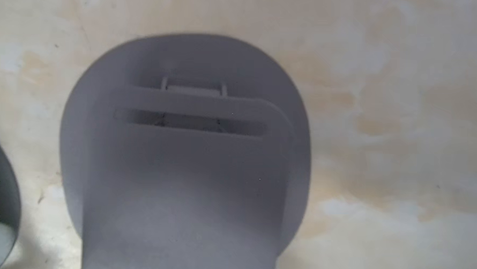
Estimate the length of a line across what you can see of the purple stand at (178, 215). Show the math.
Real size ≈ 7.9 cm
Edge pixels: (68, 208), (299, 224)
Size in pixels = sqrt((299 - 68)^2 + (224 - 208)^2) = 232 px
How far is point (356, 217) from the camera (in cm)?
12.2
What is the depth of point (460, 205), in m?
0.120
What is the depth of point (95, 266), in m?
0.110
